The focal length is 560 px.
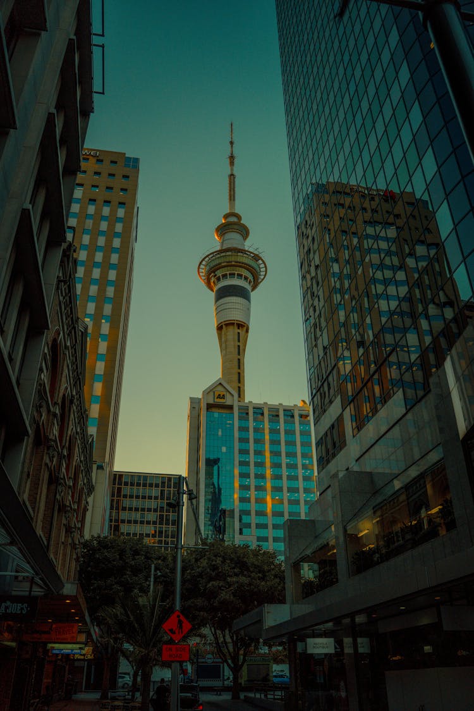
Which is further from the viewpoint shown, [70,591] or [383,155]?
[383,155]

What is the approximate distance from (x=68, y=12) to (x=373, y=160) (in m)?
20.0

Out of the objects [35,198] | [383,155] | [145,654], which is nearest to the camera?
[35,198]

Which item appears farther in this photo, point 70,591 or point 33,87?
point 70,591

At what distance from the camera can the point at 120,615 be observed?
26.4 m

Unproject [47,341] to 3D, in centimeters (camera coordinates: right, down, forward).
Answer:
(-661, -50, 1942)

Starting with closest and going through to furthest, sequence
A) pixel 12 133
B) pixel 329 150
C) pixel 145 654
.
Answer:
1. pixel 12 133
2. pixel 145 654
3. pixel 329 150

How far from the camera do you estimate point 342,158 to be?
3934 cm

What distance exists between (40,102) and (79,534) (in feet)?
103

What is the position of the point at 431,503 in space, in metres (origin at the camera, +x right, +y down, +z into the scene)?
(7.52, 5.72, 21.52)

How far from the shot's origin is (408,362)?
88.8 feet

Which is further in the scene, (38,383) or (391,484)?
(391,484)

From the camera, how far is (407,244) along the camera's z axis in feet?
91.9

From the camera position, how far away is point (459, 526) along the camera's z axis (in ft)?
62.7

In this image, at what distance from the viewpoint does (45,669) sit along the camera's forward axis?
30922 mm

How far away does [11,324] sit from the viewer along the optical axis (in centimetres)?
1585

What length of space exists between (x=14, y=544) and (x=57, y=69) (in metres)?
14.3

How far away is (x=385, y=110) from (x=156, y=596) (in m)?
28.4

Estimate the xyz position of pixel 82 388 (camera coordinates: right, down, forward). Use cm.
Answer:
(-825, 177, 2977)

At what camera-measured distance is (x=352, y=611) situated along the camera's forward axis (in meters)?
18.1

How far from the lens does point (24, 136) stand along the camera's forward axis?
15.2 meters

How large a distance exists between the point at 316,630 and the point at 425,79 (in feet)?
85.6

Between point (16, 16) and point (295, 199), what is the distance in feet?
132
